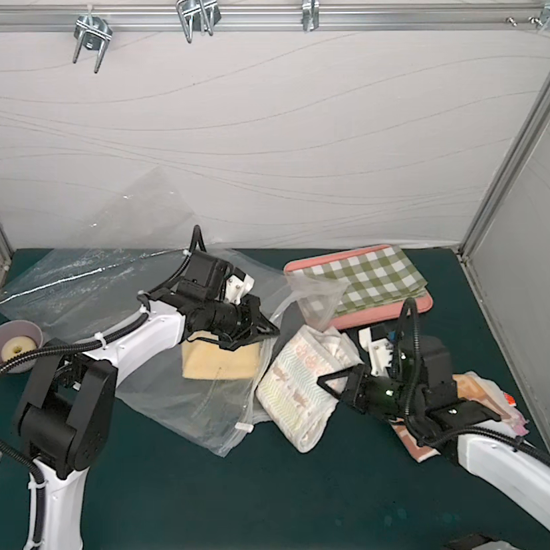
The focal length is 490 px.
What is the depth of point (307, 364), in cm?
87.8
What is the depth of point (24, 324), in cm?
102.3
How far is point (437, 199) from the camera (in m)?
1.19
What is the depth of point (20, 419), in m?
0.55
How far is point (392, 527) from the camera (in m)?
0.83
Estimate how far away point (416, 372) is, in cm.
66.4
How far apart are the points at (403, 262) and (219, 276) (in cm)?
60.4
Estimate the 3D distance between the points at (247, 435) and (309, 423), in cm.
10.7
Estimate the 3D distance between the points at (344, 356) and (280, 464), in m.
0.24
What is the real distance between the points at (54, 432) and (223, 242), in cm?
79.4
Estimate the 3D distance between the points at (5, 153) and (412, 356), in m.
0.91
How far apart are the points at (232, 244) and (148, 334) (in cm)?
66.1
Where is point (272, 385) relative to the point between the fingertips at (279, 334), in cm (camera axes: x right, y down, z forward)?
-1.2, 9.8, 1.7
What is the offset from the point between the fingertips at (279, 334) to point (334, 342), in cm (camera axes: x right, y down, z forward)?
9.3, 1.2, -3.7
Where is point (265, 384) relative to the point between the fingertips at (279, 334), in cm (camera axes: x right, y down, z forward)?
-2.3, 9.7, 2.8
